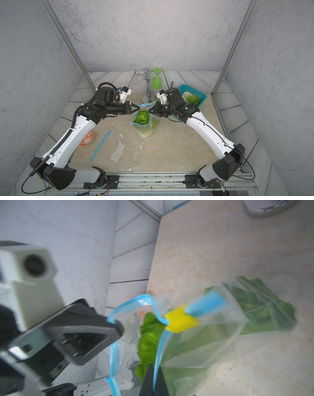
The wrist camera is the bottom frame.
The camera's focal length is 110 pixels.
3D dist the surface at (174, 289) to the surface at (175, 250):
6.9 inches
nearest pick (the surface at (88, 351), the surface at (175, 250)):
The surface at (88, 351)
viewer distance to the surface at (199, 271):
16.0 inches
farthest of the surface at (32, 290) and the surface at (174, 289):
The surface at (174, 289)
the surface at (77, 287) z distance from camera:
20.4 inches
